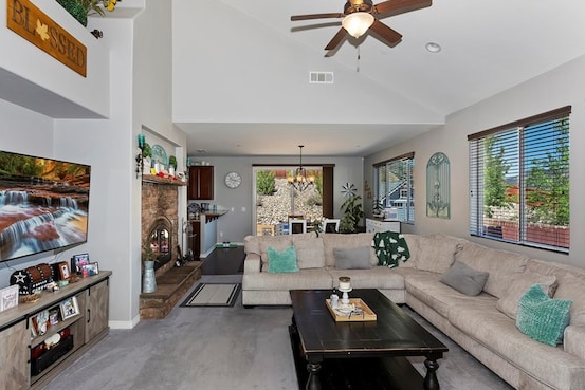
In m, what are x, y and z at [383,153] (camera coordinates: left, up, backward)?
(-2.23, 1.02, -8.00)

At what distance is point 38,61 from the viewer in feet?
7.69

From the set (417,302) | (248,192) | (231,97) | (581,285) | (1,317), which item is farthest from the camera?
(248,192)

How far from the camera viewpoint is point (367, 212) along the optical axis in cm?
907

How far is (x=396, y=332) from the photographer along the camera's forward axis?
253cm

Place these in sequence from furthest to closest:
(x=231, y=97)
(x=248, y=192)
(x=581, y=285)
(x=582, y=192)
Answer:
1. (x=248, y=192)
2. (x=231, y=97)
3. (x=582, y=192)
4. (x=581, y=285)

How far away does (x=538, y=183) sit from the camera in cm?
360

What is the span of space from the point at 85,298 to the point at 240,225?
639 centimetres

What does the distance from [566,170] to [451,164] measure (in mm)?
1973

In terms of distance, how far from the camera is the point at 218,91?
499 cm

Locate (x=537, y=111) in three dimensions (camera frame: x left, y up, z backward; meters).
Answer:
(-2.64, 0.90, -3.58)

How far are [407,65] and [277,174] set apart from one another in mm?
5578

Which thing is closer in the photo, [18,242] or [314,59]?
[18,242]

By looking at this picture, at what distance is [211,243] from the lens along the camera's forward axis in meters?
8.35

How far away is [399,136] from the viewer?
6474 millimetres

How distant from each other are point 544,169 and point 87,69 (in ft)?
15.8

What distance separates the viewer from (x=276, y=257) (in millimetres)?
4452

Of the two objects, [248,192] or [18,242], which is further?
[248,192]

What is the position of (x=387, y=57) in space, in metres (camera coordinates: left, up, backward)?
(-1.31, 1.91, -4.49)

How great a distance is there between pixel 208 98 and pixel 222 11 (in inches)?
54.8

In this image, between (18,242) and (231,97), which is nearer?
(18,242)

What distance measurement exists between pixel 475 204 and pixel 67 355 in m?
5.15

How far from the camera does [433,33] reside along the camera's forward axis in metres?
3.69
